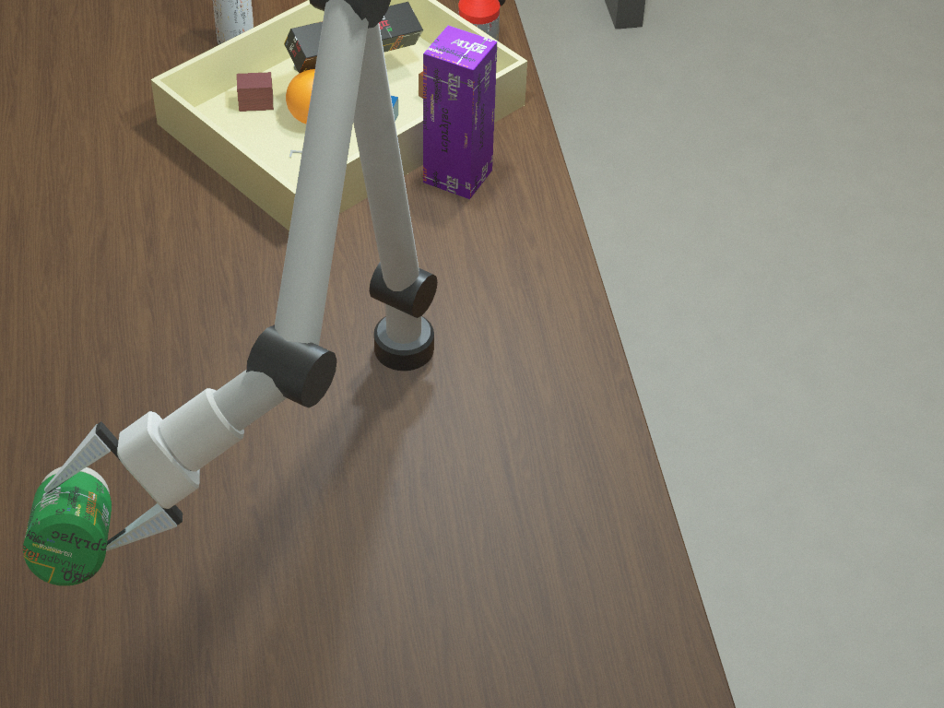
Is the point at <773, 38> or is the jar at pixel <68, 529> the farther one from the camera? point at <773, 38>
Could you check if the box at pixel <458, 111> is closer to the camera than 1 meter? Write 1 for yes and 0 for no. 0
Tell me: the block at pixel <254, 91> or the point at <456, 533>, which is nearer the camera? point at <456, 533>
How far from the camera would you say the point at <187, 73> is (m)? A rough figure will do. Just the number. 2.3
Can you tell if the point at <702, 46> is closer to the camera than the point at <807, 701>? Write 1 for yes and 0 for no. 0
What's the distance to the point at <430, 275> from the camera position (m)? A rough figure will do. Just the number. 1.9
